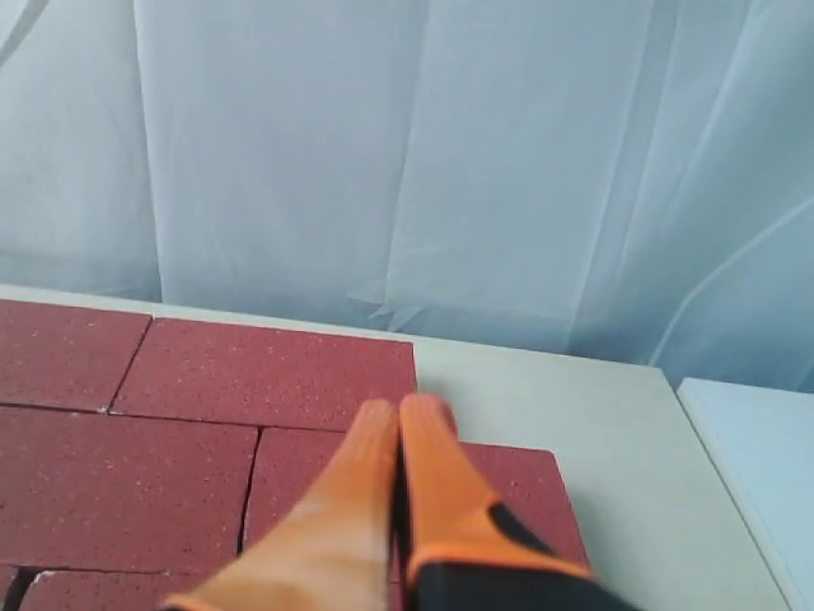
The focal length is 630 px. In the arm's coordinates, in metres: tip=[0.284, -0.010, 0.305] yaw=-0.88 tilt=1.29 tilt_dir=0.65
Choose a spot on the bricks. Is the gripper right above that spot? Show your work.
Bricks: pixel (269, 369)
Going straight down, the gripper lands: below the image
Offset right in the image ≈ -0.069 m
Offset up in the image ≈ 0.309 m
Image right, in the arm's axes = (cos(yaw), sin(yaw)) = (cos(-0.88), sin(-0.88)) = (0.637, -0.771)
Image up, in the arm's axes = (-sin(yaw), cos(yaw)) = (0.771, 0.637)
Move = offset right × image right + offset up × image up = -0.069 × (0.637, -0.771) + 0.309 × (0.771, 0.637) = (0.194, 0.250) m
Goal = tip + move = (0.284, -0.010) + (0.194, 0.250) = (0.478, 0.240) m
Distance to move = √(0.194² + 0.250²) = 0.316 m
Lined up (within 0.02 m)? 0.316 ≥ 0.02, so no
